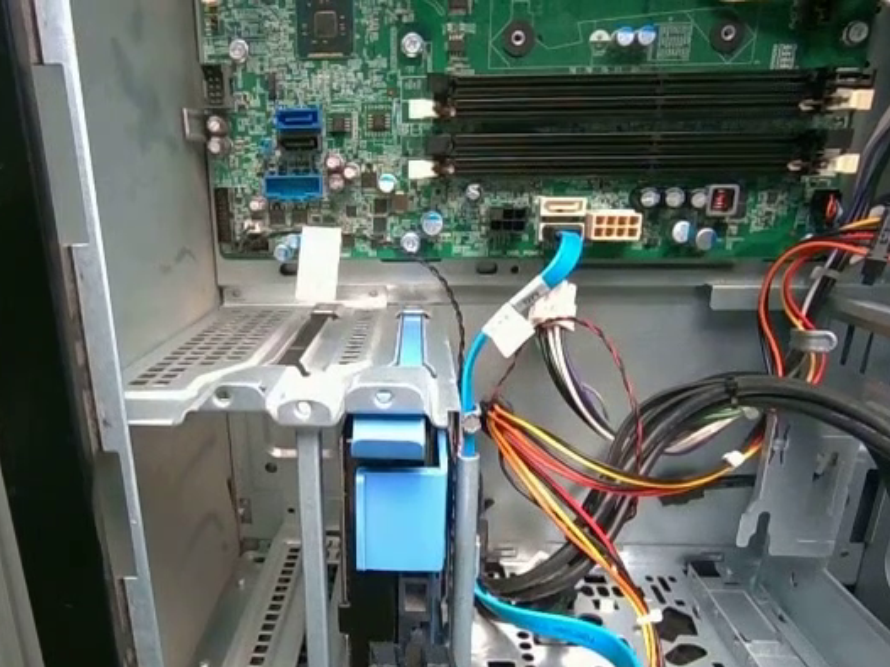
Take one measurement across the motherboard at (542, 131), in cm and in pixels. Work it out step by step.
Actual size ~ 23.3 cm
Edge pixels: (206, 131), (850, 131)
Size in the image = 850 - 206 = 644 px
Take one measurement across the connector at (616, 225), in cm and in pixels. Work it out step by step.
Actual size ~ 2.1 cm
Edge pixels: (586, 225), (640, 225)
Size in the image = 640 - 586 = 54 px
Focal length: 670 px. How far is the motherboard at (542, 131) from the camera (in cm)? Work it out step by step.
Distance = focal length * actual size / size in the image = 670 * 23.3 / 644 = 24.2 cm
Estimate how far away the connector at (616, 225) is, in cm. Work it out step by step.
Distance = focal length * actual size / size in the image = 670 * 2.1 / 54 = 26.1 cm
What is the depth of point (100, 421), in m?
0.144
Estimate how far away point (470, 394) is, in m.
0.239
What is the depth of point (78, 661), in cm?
15.8
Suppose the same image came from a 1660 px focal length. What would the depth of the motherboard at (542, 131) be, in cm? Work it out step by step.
Distance = focal length * actual size / size in the image = 1660 * 23.3 / 644 = 60.1 cm
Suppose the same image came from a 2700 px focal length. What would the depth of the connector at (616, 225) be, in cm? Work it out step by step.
Distance = focal length * actual size / size in the image = 2700 * 2.1 / 54 = 105.0 cm
